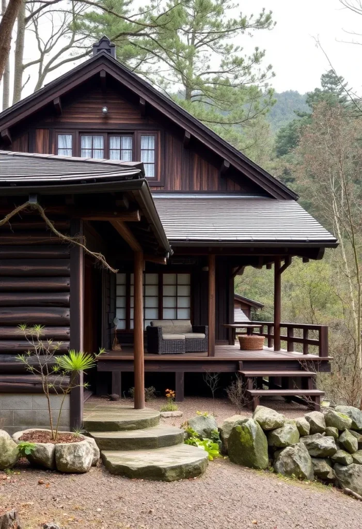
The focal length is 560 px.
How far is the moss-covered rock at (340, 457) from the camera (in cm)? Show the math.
Endpoints: (334, 453), (351, 463)
True size ≈ 27.8 cm
Apparent size = √((351 − 334)² + (463 − 453)²) = 20 px
Depth = focal length × true size ÷ apparent size = 560 × 27.8 ÷ 20 = 778.4 cm
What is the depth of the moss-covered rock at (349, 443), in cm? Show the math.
Endpoints: (340, 434), (357, 450)
True size ≈ 34.0 cm
Apparent size = √((357 − 340)² + (450 − 434)²) = 23 px
Depth = focal length × true size ÷ apparent size = 560 × 34.0 ÷ 23 = 827.8 cm
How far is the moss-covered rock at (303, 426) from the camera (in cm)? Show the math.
Endpoints: (300, 417), (306, 435)
True size ≈ 27.6 cm
Apparent size = √((306 − 300)² + (435 − 417)²) = 19 px
Depth = focal length × true size ÷ apparent size = 560 × 27.6 ÷ 19 = 813.5 cm
